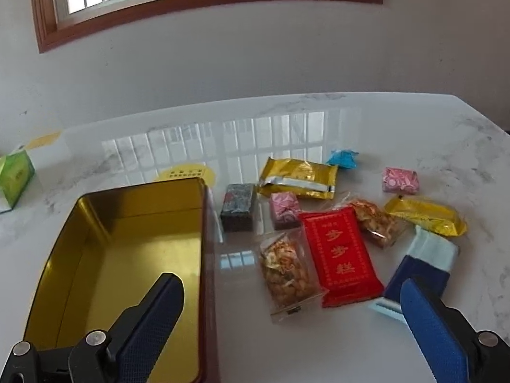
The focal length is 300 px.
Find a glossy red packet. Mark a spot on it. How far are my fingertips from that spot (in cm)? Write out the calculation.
Where the fingertips would meet: at (289, 270), depth ≈ 13.1 cm
Glossy red packet: at (338, 251), depth ≈ 28.5 cm
Forward = object depth − fingertip depth = 28.5 − 13.1 = 15.4 cm
Right of the fingertips ≈ 4.8 cm
Down from the fingertips ≈ 2.2 cm
Distance = √(forward² + right² + down²) = √(15.4² + 4.8² + 2.2²) = 16.3 cm
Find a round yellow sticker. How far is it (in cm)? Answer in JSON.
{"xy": [181, 169], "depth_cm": 44.1}
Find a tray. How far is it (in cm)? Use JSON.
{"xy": [122, 236], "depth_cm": 32.1}
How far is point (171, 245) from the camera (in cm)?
31.5
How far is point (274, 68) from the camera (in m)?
1.18
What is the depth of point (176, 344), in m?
0.22
